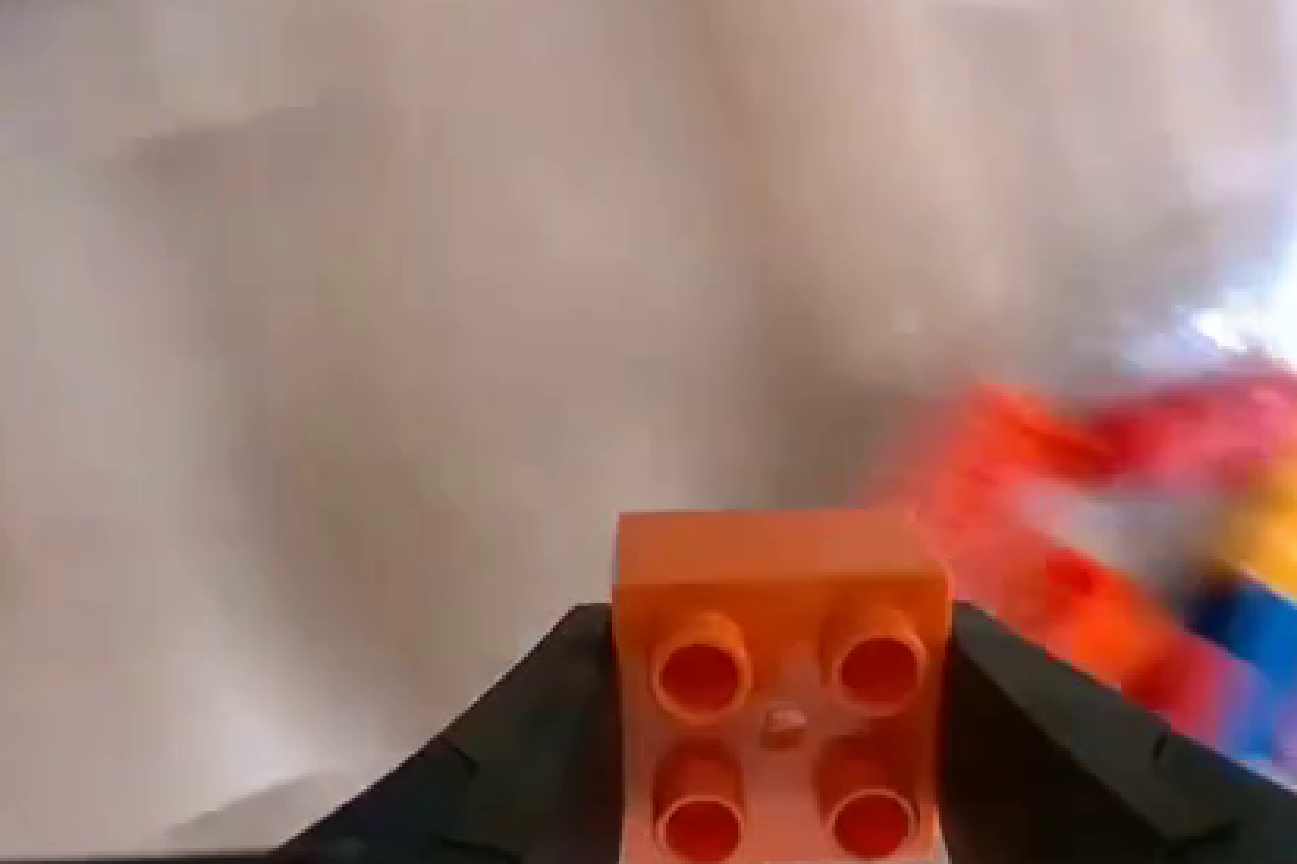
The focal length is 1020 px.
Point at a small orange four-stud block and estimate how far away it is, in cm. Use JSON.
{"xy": [780, 686], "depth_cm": 9.2}
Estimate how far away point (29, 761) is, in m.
0.216
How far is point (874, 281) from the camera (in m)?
0.280
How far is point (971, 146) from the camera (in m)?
0.289
